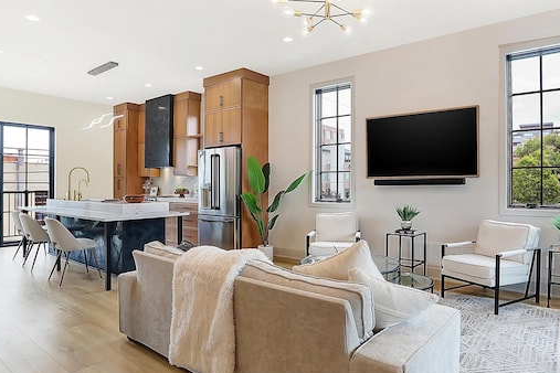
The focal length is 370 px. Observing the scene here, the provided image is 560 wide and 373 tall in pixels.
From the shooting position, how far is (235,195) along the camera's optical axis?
18.8 ft

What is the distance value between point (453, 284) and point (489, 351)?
5.79ft

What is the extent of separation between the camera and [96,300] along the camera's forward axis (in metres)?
3.78

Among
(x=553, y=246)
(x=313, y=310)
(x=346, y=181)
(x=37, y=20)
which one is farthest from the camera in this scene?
(x=346, y=181)

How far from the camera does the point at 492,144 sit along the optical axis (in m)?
3.93

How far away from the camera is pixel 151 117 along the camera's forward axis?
7722mm

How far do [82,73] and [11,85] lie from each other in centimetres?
180

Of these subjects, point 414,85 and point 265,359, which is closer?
point 265,359

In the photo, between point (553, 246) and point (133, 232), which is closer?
point (553, 246)

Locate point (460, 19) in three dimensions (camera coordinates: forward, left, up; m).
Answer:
(3.82, -1.94, 1.80)

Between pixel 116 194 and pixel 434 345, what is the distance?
8.11 m

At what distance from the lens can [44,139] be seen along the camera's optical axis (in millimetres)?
7607

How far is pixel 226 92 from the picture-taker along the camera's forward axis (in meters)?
5.93

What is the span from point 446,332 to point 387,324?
12.5 inches

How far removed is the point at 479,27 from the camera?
3.98 m

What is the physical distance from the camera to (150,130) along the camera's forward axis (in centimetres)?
773

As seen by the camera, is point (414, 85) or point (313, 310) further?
point (414, 85)

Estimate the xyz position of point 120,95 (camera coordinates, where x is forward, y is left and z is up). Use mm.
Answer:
(7538, 3148, 1818)

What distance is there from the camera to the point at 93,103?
322 inches

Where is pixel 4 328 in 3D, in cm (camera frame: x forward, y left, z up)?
(308, 217, -112)

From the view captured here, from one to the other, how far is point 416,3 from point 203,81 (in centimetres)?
383

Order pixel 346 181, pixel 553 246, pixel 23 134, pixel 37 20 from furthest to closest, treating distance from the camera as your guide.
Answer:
pixel 23 134, pixel 346 181, pixel 37 20, pixel 553 246

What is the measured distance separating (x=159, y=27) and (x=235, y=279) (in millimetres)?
3476
